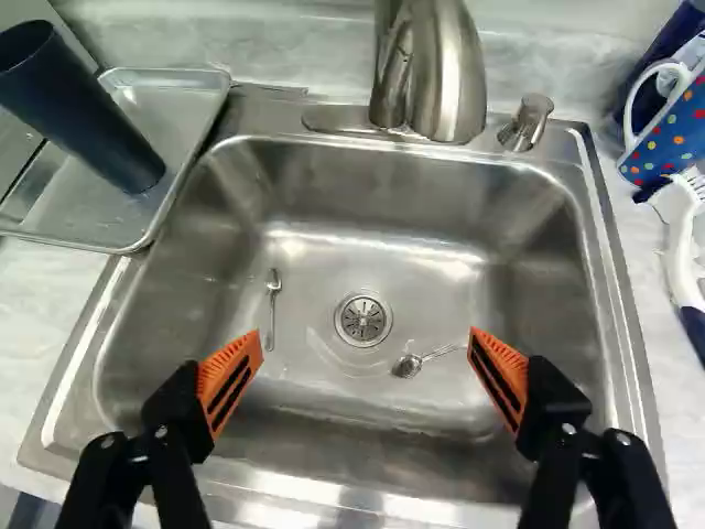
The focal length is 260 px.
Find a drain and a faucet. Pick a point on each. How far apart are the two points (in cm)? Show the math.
Drain: at (362, 319), depth ≈ 51.4 cm
Faucet: at (446, 66), depth ≈ 15.4 cm
Difference across the image ≈ 21.5 cm
Depth difference = 51.4 − 15.4 = 36.0 cm
Straight-line distance = √(difference across the image² + depth difference²) = √(21.5² + 36.0²) = 41.9 cm
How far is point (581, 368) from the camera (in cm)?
29.1
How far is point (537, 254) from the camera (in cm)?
41.2
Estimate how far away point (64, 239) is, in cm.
32.3
